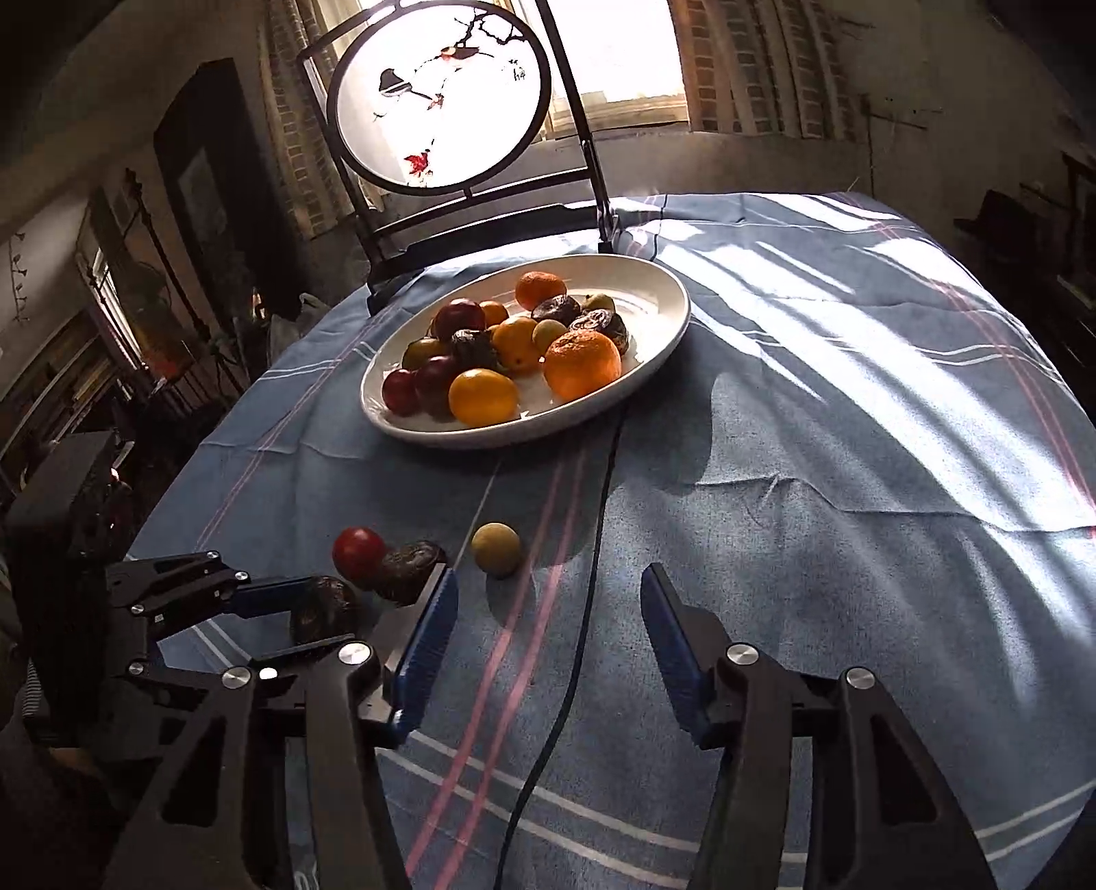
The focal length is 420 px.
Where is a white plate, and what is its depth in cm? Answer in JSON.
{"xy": [649, 295], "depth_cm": 31.2}
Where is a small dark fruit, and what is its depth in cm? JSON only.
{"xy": [565, 307], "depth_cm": 31.1}
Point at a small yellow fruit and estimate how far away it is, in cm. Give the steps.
Pixel: (496, 545)
Edge pixels: (477, 529), (516, 568)
Size in pixels = sqrt((516 - 477)^2 + (568 - 529)^2) = 55 px
Real size: about 2.5 cm
Distance = focal length * real size / size in pixels = 420 * 2.5 / 55 = 19.1 cm
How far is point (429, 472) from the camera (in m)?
0.26
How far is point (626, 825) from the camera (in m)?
0.10
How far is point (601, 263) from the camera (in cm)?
35.8
